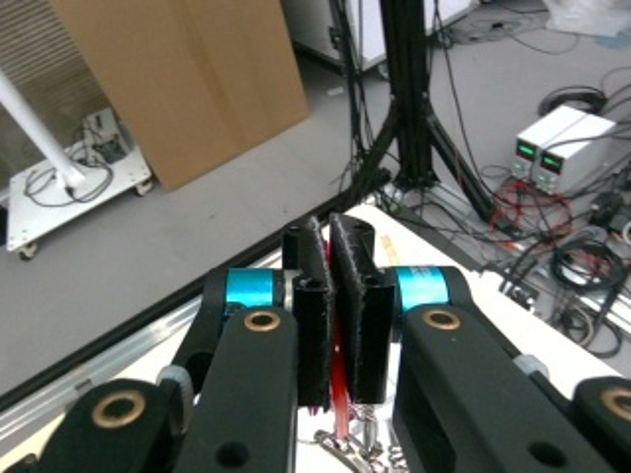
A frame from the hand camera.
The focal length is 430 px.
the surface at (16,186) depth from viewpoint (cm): 201.6
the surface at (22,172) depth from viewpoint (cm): 209.1
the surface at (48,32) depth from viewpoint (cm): 180.9
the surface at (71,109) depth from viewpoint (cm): 203.5
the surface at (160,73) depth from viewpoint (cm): 152.7
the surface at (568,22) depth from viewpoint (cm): 197.0
